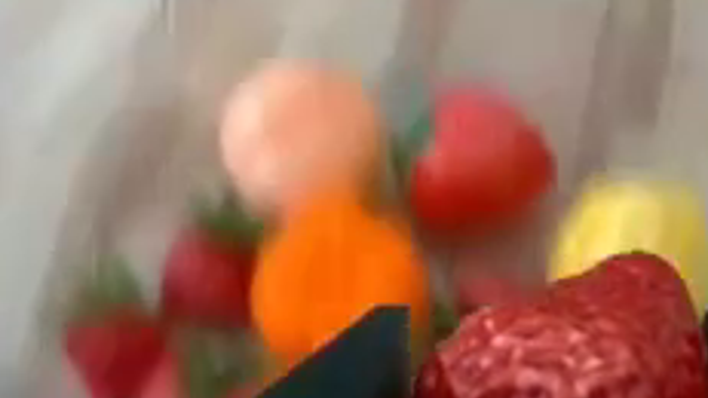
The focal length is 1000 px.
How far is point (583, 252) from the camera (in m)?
0.27
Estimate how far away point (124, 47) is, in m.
0.39
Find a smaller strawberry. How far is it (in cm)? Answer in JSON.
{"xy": [209, 258], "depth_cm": 29.7}
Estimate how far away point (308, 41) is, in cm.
38.0
